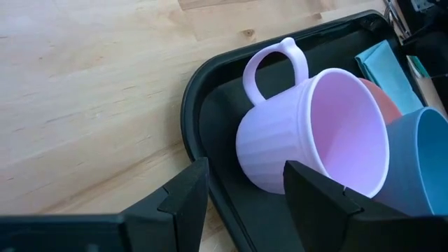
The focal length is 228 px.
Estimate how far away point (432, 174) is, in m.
0.290
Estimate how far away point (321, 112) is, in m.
0.190
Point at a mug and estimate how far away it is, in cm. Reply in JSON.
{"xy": [301, 140], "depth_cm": 12.8}
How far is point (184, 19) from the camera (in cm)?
20.6
